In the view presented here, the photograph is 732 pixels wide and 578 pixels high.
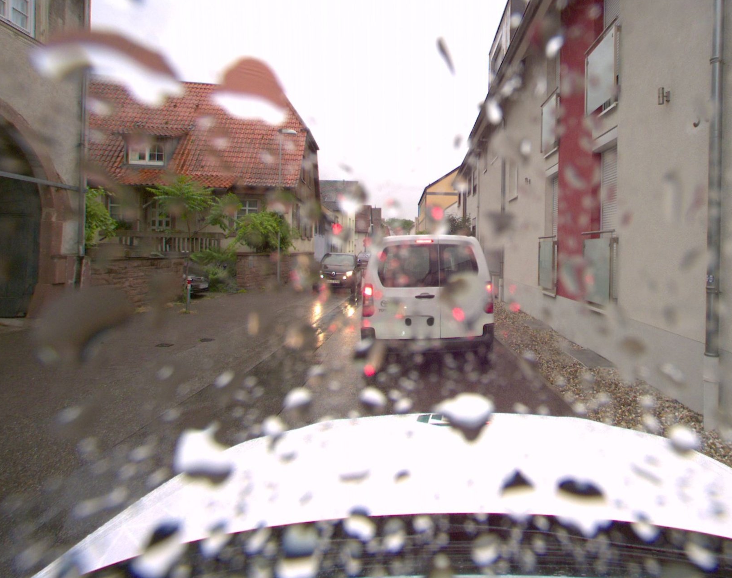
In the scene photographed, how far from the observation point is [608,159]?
5967 millimetres

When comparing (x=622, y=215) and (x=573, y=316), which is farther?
(x=573, y=316)

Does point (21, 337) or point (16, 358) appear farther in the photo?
point (21, 337)

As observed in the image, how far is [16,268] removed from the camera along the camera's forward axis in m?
9.63

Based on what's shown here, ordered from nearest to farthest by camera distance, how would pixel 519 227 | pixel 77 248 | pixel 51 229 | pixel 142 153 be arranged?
1. pixel 51 229
2. pixel 77 248
3. pixel 519 227
4. pixel 142 153

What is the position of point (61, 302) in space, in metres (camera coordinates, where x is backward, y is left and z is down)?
(-9.75, 5.67, 0.19)

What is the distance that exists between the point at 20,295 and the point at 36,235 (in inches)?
45.3

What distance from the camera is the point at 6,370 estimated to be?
20.6ft

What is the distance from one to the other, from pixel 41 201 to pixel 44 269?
51.1 inches

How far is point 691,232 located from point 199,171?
1989 cm

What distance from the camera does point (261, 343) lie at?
8107 mm

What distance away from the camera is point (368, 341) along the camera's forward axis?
5.62 meters

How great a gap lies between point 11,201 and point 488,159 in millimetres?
13947

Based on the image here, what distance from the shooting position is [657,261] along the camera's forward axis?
439cm

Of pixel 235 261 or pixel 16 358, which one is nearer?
pixel 16 358

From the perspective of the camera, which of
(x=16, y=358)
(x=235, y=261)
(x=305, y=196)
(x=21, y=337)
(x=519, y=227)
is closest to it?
(x=16, y=358)

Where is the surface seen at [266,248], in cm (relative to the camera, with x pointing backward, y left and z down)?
(-1925, 390, -172)

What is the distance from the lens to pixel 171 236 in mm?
18625

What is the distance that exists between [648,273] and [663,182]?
1.05m

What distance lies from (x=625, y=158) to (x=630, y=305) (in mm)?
1891

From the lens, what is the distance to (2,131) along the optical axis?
351 inches

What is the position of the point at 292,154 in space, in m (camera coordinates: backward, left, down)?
(-20.99, 3.24, -6.25)

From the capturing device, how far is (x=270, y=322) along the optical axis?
398 inches
